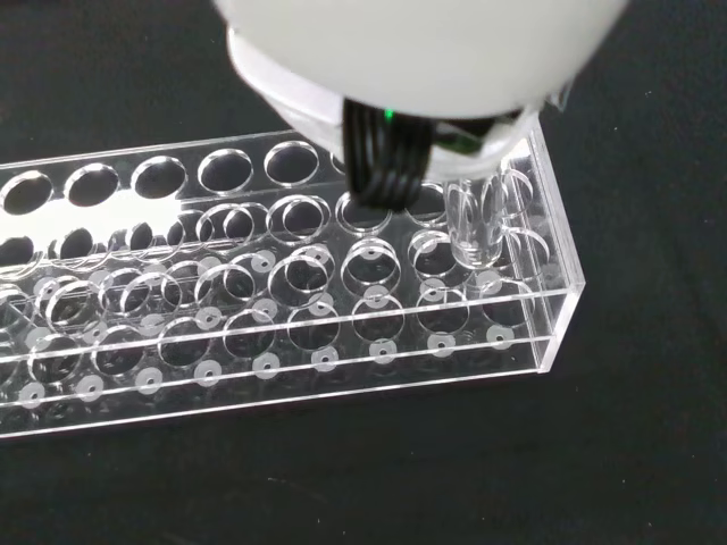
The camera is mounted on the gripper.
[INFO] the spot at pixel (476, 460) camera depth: 25.9 centimetres
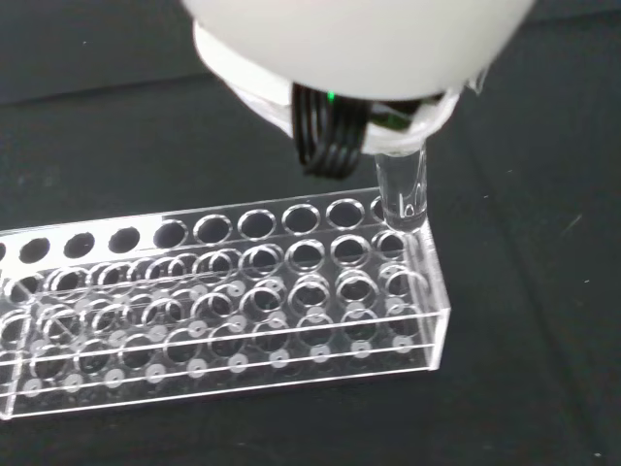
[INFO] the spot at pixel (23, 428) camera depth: 32.9 centimetres
